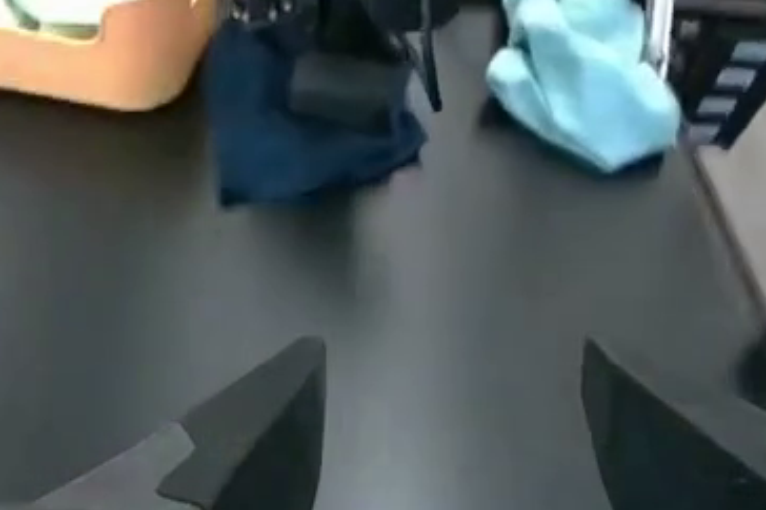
Prompt: Q: how far are the fingertips from the dark navy towel near column 293, row 157? No need to be exact. Write numbers in words.
Response: forty-two centimetres

